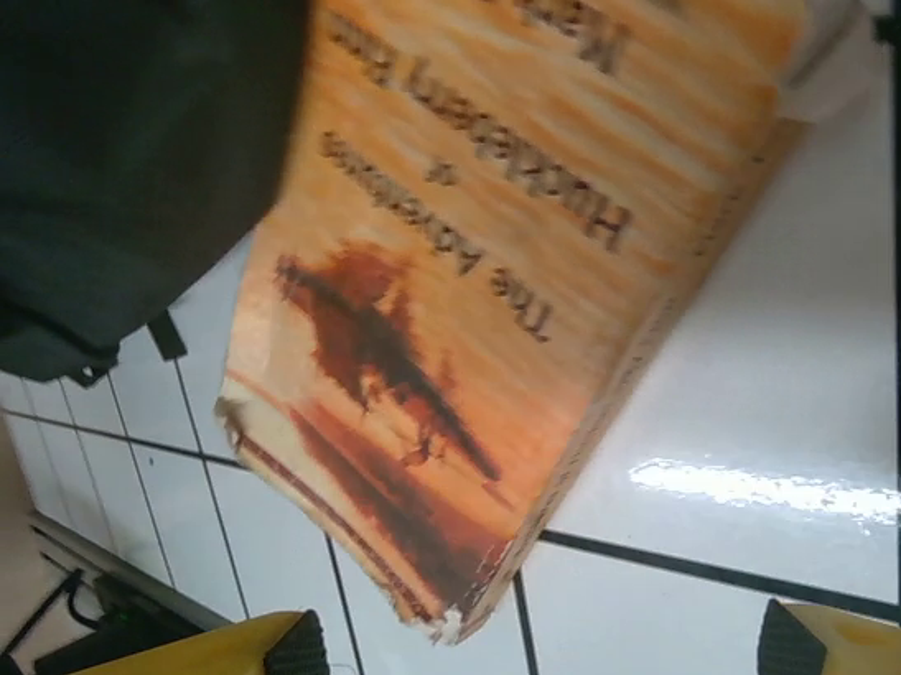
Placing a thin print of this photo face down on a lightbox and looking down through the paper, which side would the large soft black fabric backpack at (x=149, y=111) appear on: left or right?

right

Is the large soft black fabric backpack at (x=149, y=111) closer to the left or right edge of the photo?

left

